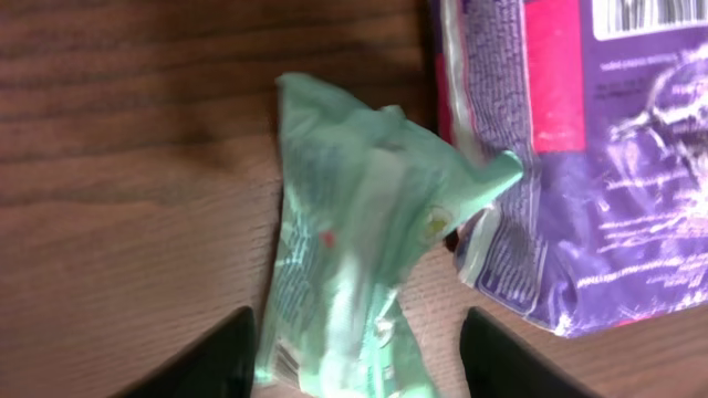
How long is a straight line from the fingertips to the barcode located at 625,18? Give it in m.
Close to 0.103 metres.

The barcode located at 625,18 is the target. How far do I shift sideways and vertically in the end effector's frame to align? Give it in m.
You'd move 0.067 metres to the right and 0.074 metres up.

